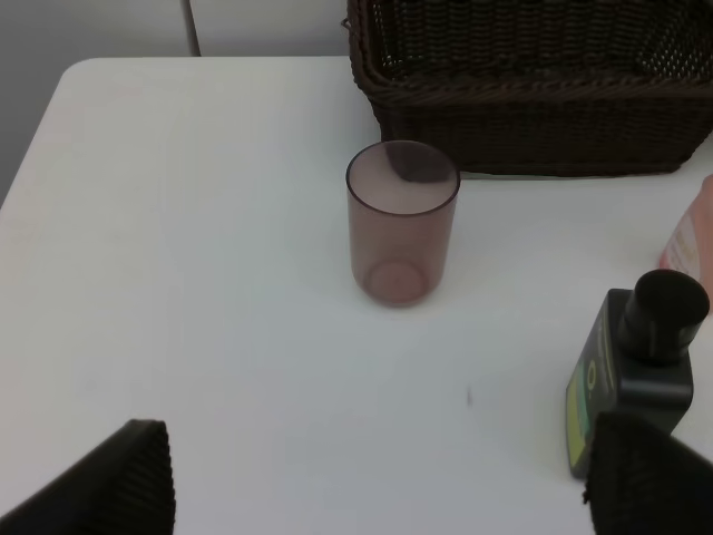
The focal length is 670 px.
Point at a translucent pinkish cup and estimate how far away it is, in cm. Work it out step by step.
Position in the image: (402, 183)
Opposite edges: (403, 140), (403, 304)
Apparent span = 304 - 140 = 164 px
True span: about 10.9 cm
Distance = focal length * true span / apparent span = 670 * 10.9 / 164 = 44.5 cm
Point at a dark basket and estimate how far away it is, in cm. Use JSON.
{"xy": [558, 88], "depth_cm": 46.0}
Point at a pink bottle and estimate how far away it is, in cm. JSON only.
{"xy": [689, 250], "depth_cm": 44.2}
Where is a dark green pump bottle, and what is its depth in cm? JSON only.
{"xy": [632, 370], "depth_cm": 31.1}
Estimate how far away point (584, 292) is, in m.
0.47
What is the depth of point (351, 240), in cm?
44.5
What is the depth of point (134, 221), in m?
0.52
